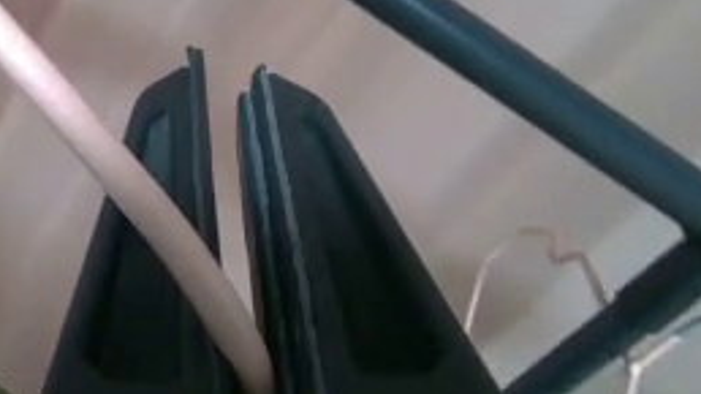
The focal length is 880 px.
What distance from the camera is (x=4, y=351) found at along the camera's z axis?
34.47 inches

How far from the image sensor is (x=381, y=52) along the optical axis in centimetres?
65.2

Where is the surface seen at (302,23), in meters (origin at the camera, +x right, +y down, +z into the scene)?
(-0.036, -0.127, 0.642)

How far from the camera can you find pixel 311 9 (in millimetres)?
631

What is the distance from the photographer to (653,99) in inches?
27.13

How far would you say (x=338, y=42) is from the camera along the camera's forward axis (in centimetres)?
64.9

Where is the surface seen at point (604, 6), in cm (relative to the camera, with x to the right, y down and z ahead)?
(17.0, -13.2, 63.9)

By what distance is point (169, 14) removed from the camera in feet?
2.084

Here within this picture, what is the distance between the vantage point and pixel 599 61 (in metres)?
0.669

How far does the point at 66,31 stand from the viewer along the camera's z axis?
2.095 feet

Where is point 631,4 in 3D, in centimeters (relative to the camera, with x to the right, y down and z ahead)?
(18.7, -13.3, 63.9)

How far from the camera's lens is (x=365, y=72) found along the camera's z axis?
26.03 inches
